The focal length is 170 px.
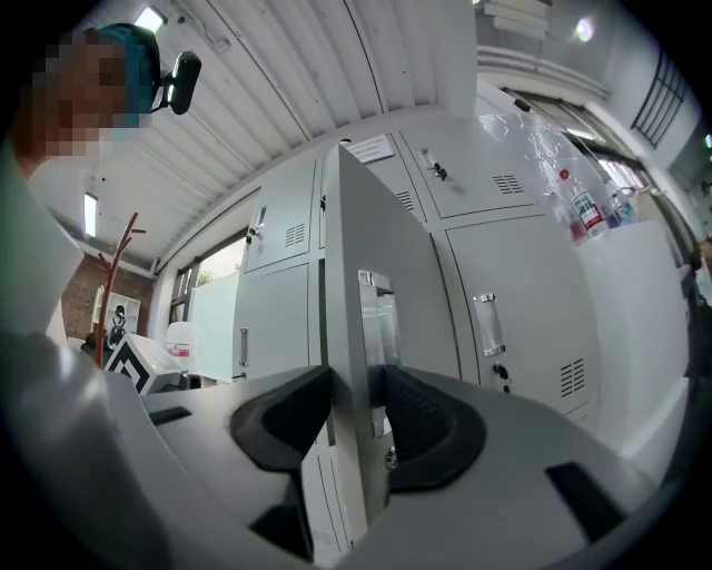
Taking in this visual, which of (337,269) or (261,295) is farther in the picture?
(261,295)

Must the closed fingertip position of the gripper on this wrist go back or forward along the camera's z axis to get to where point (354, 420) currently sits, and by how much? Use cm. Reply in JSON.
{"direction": "back", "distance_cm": 2.2}

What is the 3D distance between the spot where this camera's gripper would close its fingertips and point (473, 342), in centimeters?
25.0

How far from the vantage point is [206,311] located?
1.803 meters

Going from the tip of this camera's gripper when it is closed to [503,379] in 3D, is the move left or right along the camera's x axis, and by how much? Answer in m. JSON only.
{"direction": "right", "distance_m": 0.253}

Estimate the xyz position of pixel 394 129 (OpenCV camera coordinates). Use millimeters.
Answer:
(134, -554, 472)

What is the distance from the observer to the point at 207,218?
5.637ft

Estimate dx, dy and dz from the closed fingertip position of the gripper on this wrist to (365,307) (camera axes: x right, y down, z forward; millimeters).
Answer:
(12, -37, 2)

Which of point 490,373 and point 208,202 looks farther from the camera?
point 208,202

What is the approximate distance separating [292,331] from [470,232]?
44.2 cm

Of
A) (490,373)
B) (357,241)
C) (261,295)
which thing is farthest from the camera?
(261,295)

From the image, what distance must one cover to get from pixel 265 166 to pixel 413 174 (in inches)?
70.97

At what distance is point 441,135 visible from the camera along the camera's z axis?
1.313ft

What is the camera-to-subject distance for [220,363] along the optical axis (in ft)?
4.716

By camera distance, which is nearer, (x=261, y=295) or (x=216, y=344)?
(x=261, y=295)

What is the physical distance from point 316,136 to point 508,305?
6.123 feet

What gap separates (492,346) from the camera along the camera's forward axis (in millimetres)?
230

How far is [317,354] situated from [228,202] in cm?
219.8

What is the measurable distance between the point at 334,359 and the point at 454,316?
9.77 inches

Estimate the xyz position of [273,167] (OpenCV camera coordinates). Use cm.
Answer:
(-81.9, -113.5, 135.1)

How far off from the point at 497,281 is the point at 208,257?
343.0 cm

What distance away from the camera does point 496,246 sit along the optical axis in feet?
0.890

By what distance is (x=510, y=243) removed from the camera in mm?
263

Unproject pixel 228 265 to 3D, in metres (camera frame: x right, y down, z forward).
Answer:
(-1.713, -0.244, 1.921)

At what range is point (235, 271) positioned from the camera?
5.926 feet

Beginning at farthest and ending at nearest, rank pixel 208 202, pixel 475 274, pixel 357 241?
pixel 208 202, pixel 475 274, pixel 357 241

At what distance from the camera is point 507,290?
0.803 ft
